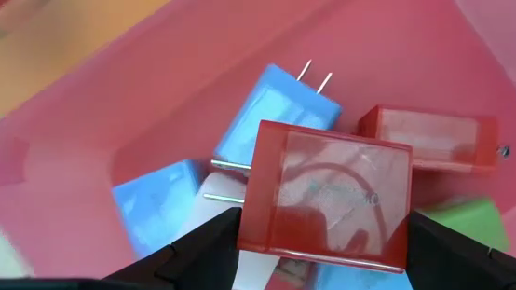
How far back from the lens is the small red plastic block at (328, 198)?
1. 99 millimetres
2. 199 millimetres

1.

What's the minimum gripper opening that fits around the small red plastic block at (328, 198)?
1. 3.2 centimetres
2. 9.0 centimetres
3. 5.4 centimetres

3.

